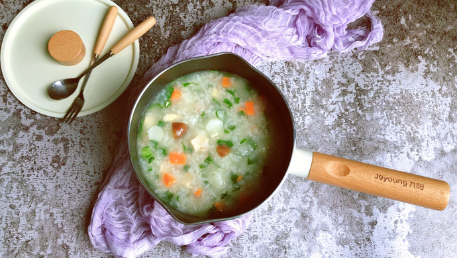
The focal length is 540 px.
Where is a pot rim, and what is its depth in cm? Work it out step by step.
Pixel: (142, 109)
Edges: (153, 77), (263, 203)
Size in pixels = √((263 − 153)² + (203 − 77)²) = 167 px
Real size ≈ 17.6 cm
Depth = focal length × real size / size in pixels = 540 × 17.6 / 167 = 56.9 cm
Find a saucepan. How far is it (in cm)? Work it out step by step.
Pixel: (286, 151)
Edges: (138, 98), (445, 206)
Size in pixels = √((445 − 138)² + (206 − 98)²) = 325 px
Real size ≈ 35.1 cm
Depth = focal length × real size / size in pixels = 540 × 35.1 / 325 = 58.3 cm
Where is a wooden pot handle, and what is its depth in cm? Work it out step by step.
Pixel: (379, 181)
Edges: (312, 165), (448, 197)
Size in pixels = √((448 − 312)² + (197 − 165)²) = 140 px
Real size ≈ 15.0 cm
Depth = focal length × real size / size in pixels = 540 × 15.0 / 140 = 57.9 cm
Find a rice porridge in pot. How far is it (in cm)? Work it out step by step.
Pixel: (206, 142)
Edges: (189, 214), (223, 72)
Size in pixels = √((223 − 189)² + (214 − 72)²) = 146 px
Real size ≈ 16.3 cm
Depth = focal length × real size / size in pixels = 540 × 16.3 / 146 = 60.3 cm
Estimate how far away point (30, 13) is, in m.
0.664
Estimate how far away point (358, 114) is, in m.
0.689
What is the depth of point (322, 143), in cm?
68.3
